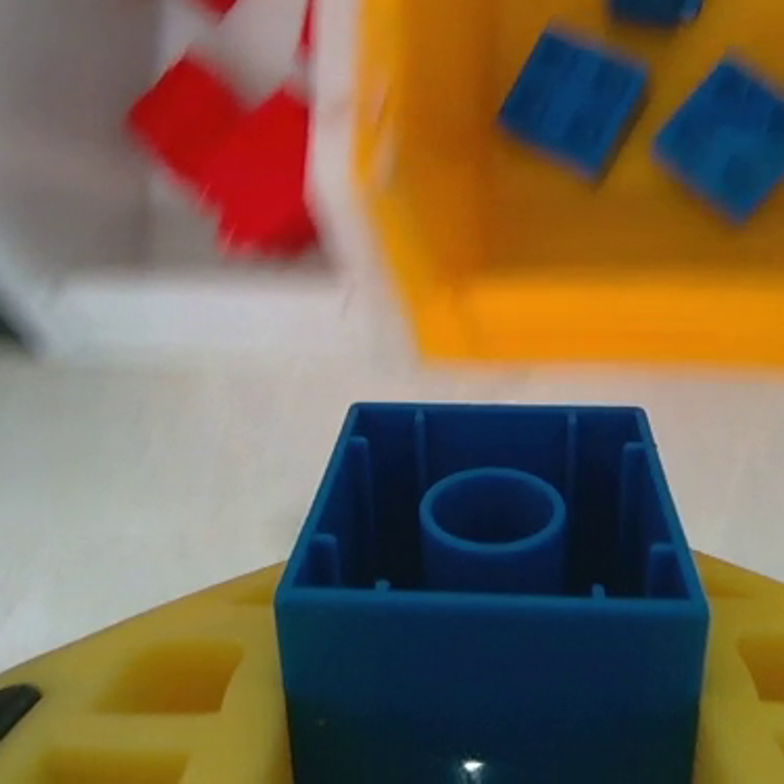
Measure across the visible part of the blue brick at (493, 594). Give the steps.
Physical span ≈ 3.0 cm
Endpoints: (278, 594), (701, 594)
Apparent span = 701 - 278 = 423 px
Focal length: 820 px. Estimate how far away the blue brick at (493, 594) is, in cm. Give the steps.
Distance = focal length · physical span / apparent span = 820 · 3.0 / 423 = 5.8 cm
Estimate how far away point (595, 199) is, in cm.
23.4
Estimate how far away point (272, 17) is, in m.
0.27
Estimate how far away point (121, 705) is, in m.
0.06
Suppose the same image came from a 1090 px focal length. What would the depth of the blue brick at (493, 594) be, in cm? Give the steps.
Distance = focal length · physical span / apparent span = 1090 · 3.0 / 423 = 7.7 cm
